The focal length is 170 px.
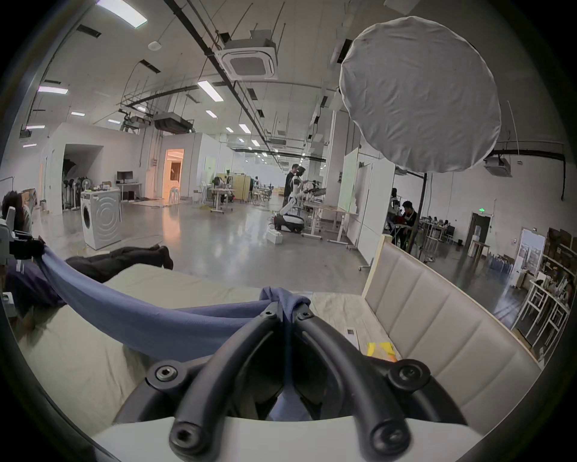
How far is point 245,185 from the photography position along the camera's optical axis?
6673 mm

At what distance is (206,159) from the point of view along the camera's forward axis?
6.280 meters

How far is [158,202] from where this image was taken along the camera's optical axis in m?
5.265

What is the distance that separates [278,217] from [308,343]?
3881mm

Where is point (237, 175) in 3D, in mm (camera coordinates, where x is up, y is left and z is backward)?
(2305, 2126, -6617)

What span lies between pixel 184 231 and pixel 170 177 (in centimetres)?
484.1

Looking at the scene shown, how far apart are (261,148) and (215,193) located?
313.8cm

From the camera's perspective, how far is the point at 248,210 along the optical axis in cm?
582.7

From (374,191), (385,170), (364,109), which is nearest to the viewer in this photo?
(364,109)

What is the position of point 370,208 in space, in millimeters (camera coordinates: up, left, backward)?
(406, -1480, -2852)

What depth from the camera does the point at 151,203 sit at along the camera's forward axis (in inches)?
194.88

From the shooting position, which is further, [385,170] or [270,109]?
[270,109]

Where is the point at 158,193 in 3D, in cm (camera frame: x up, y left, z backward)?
(162.5, 565.2, -590.1)

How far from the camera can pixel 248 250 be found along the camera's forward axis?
2.678 meters

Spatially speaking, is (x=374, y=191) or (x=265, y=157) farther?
(x=265, y=157)

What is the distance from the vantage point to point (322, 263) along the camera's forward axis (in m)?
2.541

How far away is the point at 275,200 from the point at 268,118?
12.438 feet

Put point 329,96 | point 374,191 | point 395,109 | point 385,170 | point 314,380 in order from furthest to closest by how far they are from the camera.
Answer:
point 329,96 > point 374,191 > point 385,170 > point 395,109 > point 314,380

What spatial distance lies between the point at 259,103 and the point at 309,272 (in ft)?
22.514

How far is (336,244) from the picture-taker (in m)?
3.605

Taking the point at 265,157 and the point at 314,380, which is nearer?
the point at 314,380

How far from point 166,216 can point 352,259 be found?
4660mm

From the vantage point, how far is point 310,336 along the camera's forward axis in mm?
71
